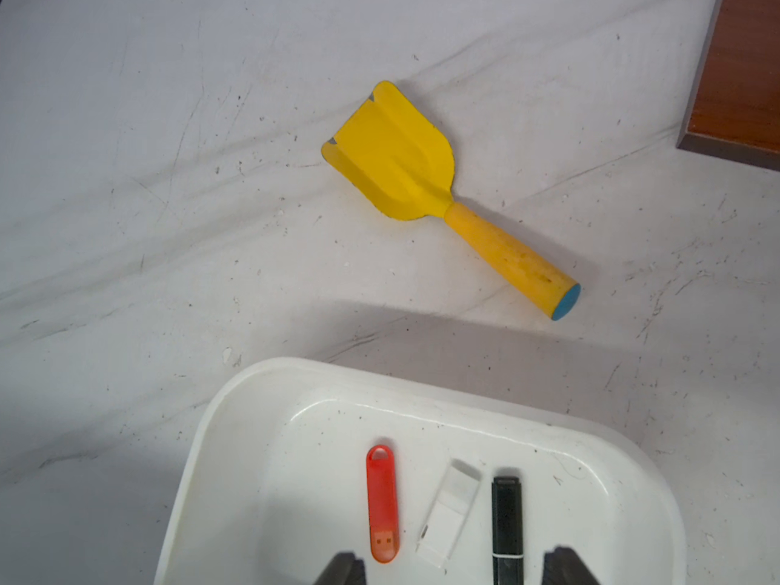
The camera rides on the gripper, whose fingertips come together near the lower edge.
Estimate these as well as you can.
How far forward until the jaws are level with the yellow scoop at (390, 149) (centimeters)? 25.9
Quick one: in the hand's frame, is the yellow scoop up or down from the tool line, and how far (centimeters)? up: 7.2
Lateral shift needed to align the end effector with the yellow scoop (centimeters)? left: 4.6
